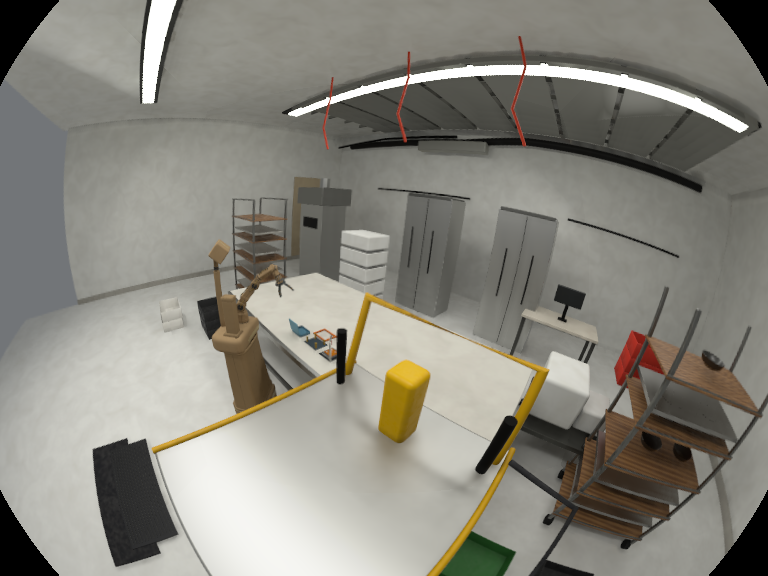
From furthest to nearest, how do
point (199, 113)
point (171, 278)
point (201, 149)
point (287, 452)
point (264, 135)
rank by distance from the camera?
point (264, 135) > point (171, 278) > point (201, 149) > point (199, 113) > point (287, 452)

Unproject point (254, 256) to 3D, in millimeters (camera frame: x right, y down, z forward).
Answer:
(-2131, -518, 3925)

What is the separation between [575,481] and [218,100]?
24.637ft

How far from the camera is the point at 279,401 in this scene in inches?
50.70

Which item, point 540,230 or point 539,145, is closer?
point 540,230

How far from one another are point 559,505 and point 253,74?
6302 mm

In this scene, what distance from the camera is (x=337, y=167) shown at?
8125mm

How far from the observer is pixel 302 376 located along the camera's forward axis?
2996mm

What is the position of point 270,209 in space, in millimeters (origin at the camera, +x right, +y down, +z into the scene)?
(-3278, -2267, 6840)

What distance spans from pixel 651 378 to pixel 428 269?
3.968m

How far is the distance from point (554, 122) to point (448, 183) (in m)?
3.125

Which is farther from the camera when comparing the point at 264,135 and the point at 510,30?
the point at 264,135

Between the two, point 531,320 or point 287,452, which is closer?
point 287,452

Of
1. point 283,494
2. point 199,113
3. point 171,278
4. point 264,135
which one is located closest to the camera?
point 283,494

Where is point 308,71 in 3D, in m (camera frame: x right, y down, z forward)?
(-1.138, -3.263, 2.875)

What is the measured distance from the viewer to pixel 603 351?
4.016 metres

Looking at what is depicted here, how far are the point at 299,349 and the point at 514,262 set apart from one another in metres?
3.343

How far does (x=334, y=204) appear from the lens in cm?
555.0

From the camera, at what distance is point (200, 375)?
2591 millimetres

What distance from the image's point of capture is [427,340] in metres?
2.509

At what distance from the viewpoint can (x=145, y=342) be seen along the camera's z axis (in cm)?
282.9

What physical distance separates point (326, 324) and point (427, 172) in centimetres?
521.7

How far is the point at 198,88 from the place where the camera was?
2747mm
